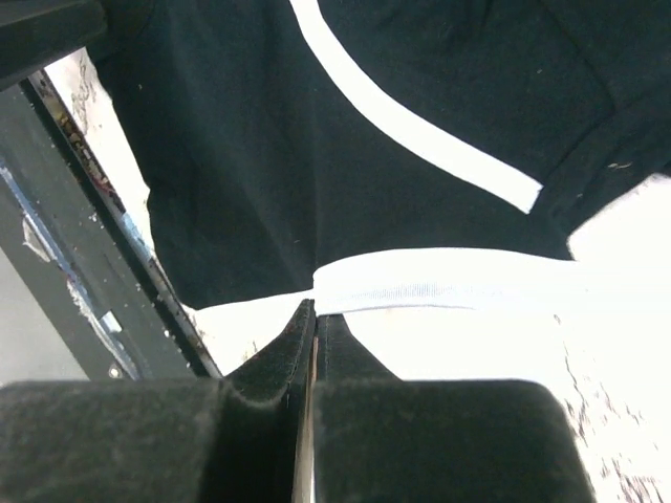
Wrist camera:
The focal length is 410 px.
### How far away does the spot at pixel (83, 157) sit from the point where this was shot?
1: 0.127 m
2: 0.264 m
2: 0.264 m

### Which is the more distant of the spot at pixel (157, 249) and the spot at pixel (314, 115)?
1: the spot at pixel (314, 115)
2: the spot at pixel (157, 249)
2: the spot at pixel (157, 249)

### Please verify whether the lens is less than 0.06 m from the spot at pixel (600, 80).
1: No
2: Yes
1: No

### Please tell me the depth of the spot at pixel (190, 325) as seen from the camera.
1: 0.267 m
2: 0.404 m
1: 0.267 m

